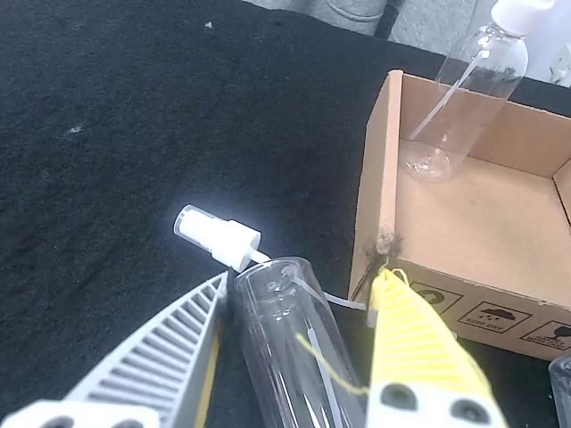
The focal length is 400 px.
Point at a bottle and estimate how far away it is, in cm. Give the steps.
Location: (486, 61)
Edges: (444, 62), (504, 101)
Apparent span = √((504 - 444)² + (101 - 62)²) = 72 px
Actual span ≈ 4.3 cm
Distance = focal length · actual span / apparent span = 400 · 4.3 / 72 = 23.9 cm
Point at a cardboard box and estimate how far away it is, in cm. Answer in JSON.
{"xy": [483, 235], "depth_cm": 26.4}
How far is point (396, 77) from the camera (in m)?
0.271
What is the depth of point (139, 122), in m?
0.287
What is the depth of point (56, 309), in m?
0.198
